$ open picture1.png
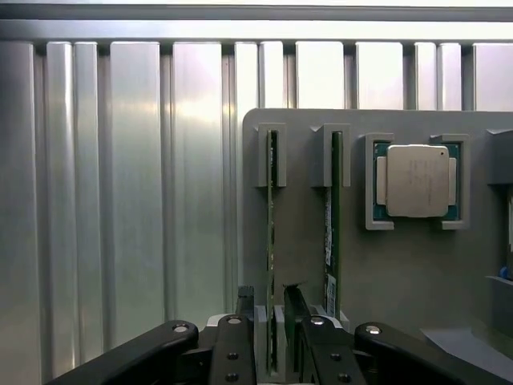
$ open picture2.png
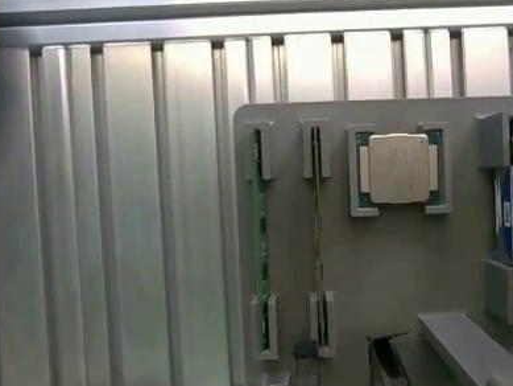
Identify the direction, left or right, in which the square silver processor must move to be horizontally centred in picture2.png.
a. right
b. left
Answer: b.
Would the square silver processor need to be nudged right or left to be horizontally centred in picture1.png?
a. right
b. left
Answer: b.
